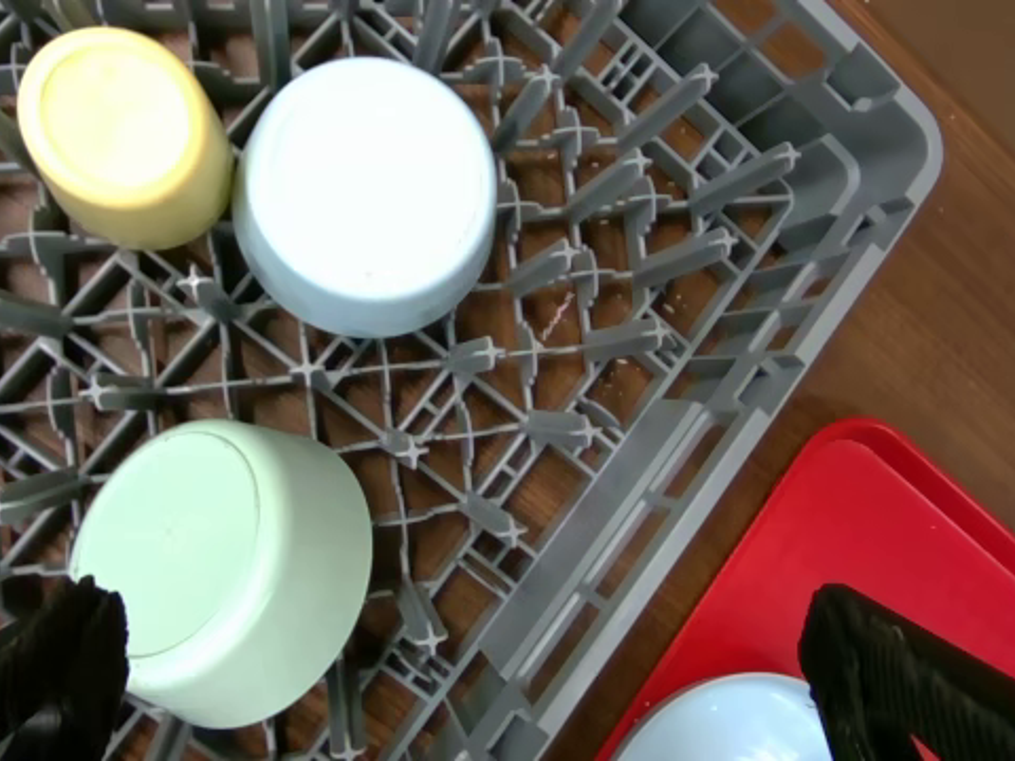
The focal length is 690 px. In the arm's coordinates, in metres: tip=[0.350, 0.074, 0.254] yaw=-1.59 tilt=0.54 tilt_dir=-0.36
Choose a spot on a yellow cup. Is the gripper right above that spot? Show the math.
Yellow cup: at (121, 130)
Where the gripper would land: (367, 489)
Offset right in the picture: about -0.085 m
Offset up in the picture: about 0.120 m
Picture right, in the arm's axes = (cos(yaw), sin(yaw)) = (cos(-1.59), sin(-1.59)) = (-0.019, -1.000)
Picture up, in the arm's axes = (-sin(yaw), cos(yaw)) = (1.000, -0.019)
Move = offset right * picture right + offset up * picture up = -0.085 * (-0.019, -1.000) + 0.120 * (1.000, -0.019) = (0.122, 0.083) m
Goal = tip + move = (0.350, 0.074) + (0.122, 0.083) = (0.472, 0.157) m
Length of the move = sqrt(0.122^2 + 0.083^2) = 0.148 m
Lined up (within 0.02 m)? 0.148 >= 0.02, so no
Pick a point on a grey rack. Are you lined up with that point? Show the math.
Grey rack: at (720, 146)
Where the gripper would land: (367, 489)
Offset right in the picture: about 0.199 m
Offset up in the picture: about 0.186 m
Picture right, in the arm's axes = (cos(yaw), sin(yaw)) = (cos(-1.59), sin(-1.59)) = (-0.019, -1.000)
Picture up, in the arm's axes = (-sin(yaw), cos(yaw)) = (1.000, -0.019)
Move = offset right * picture right + offset up * picture up = 0.199 * (-0.019, -1.000) + 0.186 * (1.000, -0.019) = (0.182, -0.203) m
Goal = tip + move = (0.350, 0.074) + (0.182, -0.203) = (0.532, -0.129) m
Length of the move = sqrt(0.182^2 + (-0.203)^2) = 0.273 m
Lined up (within 0.02 m)? 0.273 >= 0.02, so no
